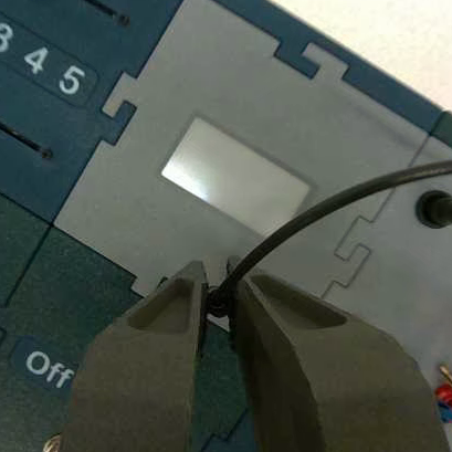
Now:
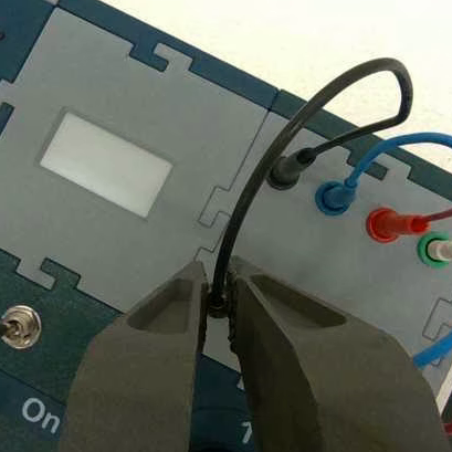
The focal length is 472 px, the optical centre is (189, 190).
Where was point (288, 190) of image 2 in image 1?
[440, 229]
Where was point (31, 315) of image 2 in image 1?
hidden
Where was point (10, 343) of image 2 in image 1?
hidden
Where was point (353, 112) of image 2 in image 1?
out of view
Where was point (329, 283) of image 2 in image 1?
out of view
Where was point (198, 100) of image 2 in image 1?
[349, 115]
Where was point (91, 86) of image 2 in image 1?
[226, 89]
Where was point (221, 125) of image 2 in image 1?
[372, 147]
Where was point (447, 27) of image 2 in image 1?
out of view
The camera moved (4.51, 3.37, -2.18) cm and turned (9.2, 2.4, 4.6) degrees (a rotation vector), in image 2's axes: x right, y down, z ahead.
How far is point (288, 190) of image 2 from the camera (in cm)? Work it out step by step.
Match in image 1: (440, 229)
Lens distortion: small
Corrected for the turn = (440, 229) rotated by (-9.2, -2.4, -4.6) degrees = (426, 285)
Parallax in x = 426 - 288 = 138 px
Pixels from centre = 426 - 189 = 237 px
Depth = (focal length * move right - pixels from centre * move ahead) / parallax = (472 * 4.51 - 237 * (-2.18)) / 138 = (2128.72 - (-516.66)) / 138 = 2645.38 / 138 = 19.2 cm
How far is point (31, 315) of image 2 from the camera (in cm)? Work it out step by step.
Match in image 1: hidden, so can't triangulate
Estimated depth ~ 18.7 cm
